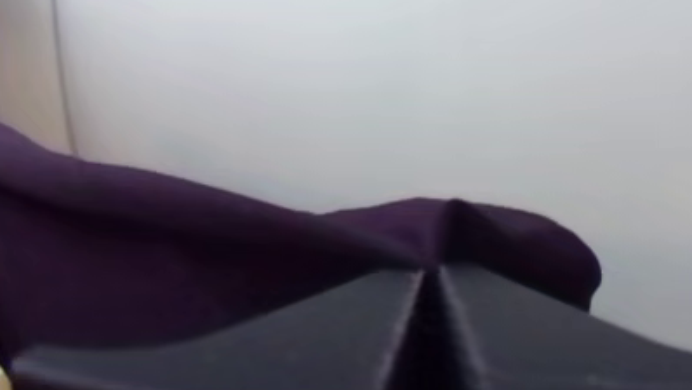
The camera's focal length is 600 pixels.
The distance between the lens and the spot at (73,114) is 126.7 cm.
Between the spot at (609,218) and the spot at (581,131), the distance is 11.0 cm.
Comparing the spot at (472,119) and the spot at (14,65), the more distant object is the spot at (14,65).
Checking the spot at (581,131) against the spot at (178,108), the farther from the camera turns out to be the spot at (178,108).
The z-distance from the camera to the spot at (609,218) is 64.6 cm.
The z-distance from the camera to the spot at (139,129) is 111.4 cm.
